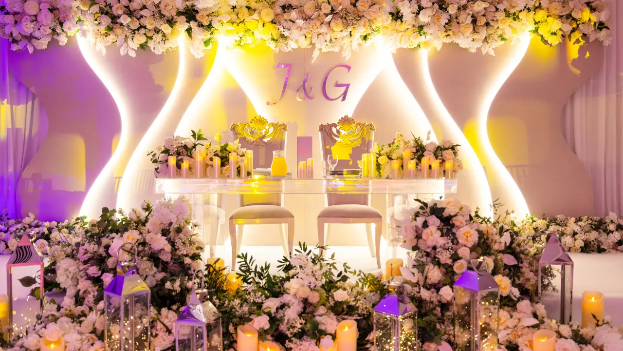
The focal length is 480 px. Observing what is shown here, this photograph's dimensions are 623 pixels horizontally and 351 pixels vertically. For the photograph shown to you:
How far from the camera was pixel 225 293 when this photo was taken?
6.56ft

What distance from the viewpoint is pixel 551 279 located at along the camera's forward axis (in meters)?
2.42

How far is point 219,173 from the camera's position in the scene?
2.94 meters

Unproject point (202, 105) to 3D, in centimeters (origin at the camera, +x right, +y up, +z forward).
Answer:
(-108, 69, 468)

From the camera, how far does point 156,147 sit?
3104 millimetres

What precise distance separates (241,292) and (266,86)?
302 centimetres

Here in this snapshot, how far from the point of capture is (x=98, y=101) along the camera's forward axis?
4.55 m

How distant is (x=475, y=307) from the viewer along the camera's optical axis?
5.41 feet

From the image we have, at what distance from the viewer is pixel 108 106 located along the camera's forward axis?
4.57m

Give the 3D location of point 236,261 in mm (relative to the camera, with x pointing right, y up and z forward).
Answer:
(-571, -653, 3633)

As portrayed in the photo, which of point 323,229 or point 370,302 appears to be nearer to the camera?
point 370,302

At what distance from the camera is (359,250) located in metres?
4.48

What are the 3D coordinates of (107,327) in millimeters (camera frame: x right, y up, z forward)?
(-719, -535, 1674)

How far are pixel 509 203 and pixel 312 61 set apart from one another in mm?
2321

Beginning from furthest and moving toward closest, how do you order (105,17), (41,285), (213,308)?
(105,17) > (41,285) > (213,308)

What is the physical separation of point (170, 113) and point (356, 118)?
5.99 ft

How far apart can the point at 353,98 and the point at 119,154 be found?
2.33 m

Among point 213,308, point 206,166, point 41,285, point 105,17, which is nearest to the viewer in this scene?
point 213,308

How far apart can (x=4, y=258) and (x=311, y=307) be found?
3.27 m

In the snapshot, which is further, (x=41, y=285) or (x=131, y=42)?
(x=131, y=42)

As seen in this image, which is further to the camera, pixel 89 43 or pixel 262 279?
pixel 89 43

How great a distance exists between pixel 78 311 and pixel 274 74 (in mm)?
3211

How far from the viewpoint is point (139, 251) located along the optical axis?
206 cm
